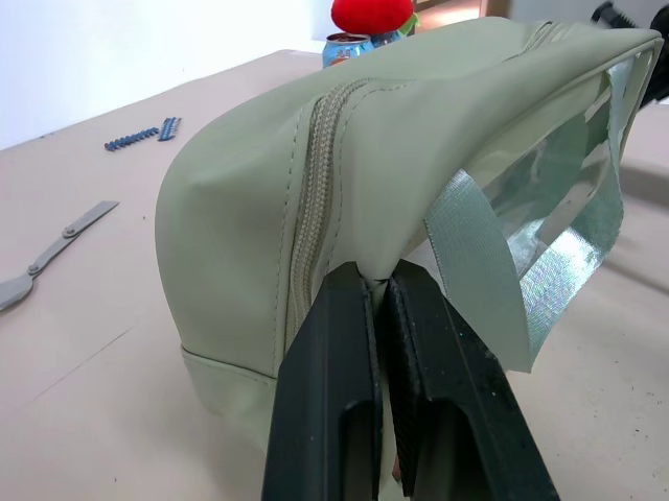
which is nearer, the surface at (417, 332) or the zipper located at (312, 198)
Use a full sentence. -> The nearer to the camera, of the surface at (417, 332) and the zipper located at (312, 198), is the surface at (417, 332).
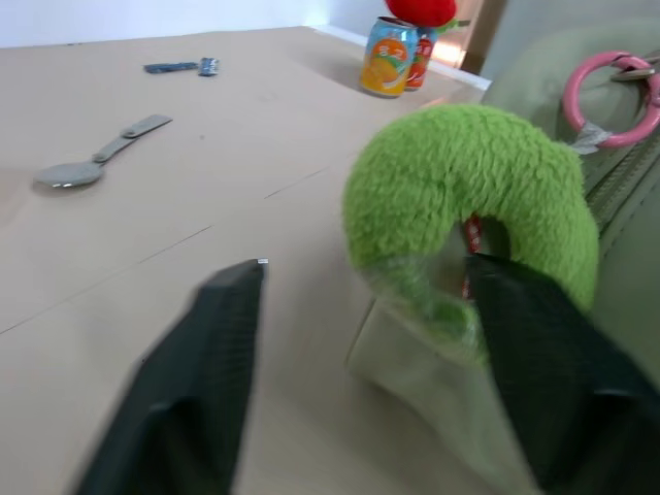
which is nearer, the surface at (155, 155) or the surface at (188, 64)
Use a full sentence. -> The nearer to the camera, of the surface at (155, 155) and the surface at (188, 64), is the surface at (155, 155).
